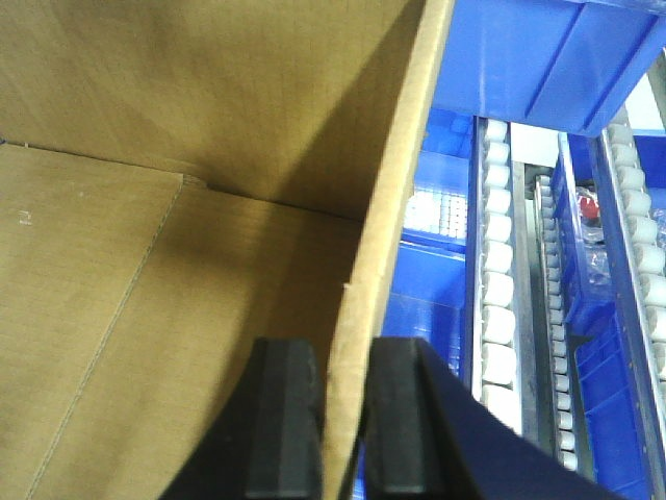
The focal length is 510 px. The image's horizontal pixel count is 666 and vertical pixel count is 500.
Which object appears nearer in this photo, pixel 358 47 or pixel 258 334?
pixel 358 47

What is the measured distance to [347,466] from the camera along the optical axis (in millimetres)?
96

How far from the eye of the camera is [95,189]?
0.35m

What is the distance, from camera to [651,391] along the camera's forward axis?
1.387ft

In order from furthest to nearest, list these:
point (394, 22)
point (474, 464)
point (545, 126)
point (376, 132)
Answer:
point (545, 126) → point (376, 132) → point (394, 22) → point (474, 464)

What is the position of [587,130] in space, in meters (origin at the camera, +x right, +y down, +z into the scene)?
(0.298, -0.119, 0.601)

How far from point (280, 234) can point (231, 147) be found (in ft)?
0.22

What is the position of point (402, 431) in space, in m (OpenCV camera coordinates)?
(0.012, 0.033, 0.086)

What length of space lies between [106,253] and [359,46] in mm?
206

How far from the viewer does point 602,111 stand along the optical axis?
22.48 inches

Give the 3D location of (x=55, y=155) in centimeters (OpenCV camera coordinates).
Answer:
(-19.5, -5.5, 36.8)

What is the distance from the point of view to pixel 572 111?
579mm

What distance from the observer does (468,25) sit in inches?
20.55

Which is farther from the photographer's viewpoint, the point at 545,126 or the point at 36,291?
the point at 545,126

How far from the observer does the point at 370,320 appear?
108mm

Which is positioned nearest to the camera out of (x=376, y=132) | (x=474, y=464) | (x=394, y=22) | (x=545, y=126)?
(x=474, y=464)

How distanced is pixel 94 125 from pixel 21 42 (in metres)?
0.07

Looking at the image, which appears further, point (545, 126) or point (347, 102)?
point (545, 126)

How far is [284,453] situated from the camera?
0.08m

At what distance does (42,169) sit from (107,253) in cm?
8.8

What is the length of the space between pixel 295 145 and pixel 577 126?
0.43 meters

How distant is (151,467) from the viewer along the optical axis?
0.26 meters

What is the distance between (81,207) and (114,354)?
108 mm
